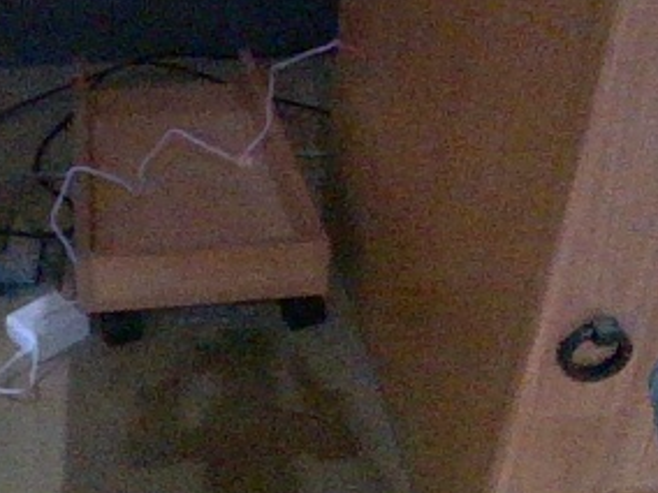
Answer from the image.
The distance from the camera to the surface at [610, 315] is 0.535 meters.
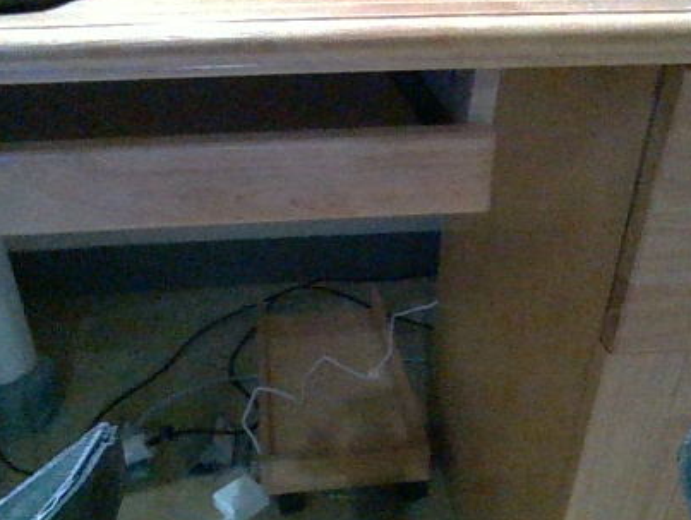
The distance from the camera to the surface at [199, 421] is 1.145 meters.
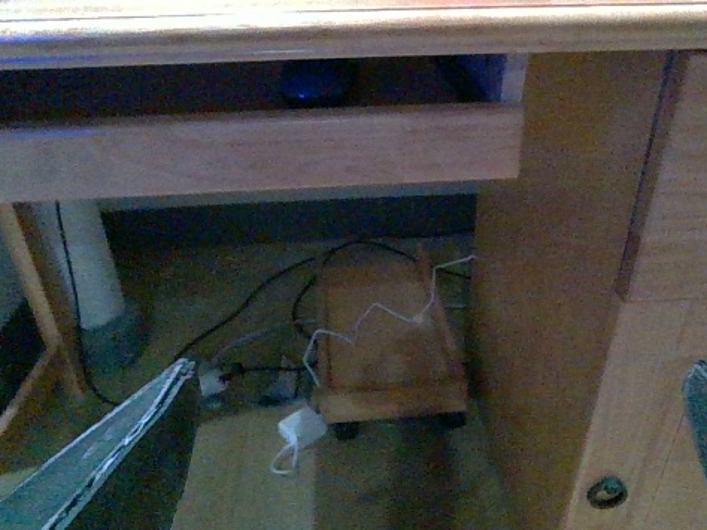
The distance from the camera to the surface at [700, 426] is 0.095 meters.
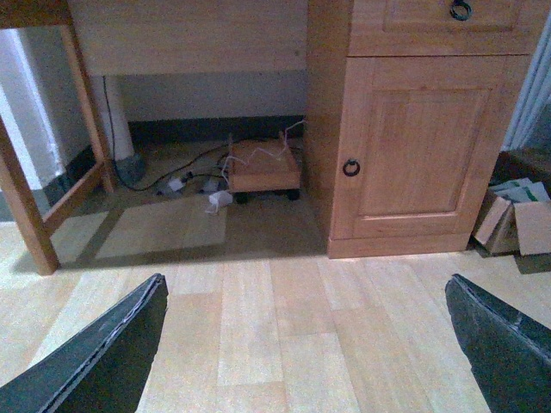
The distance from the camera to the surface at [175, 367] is 0.683 meters.
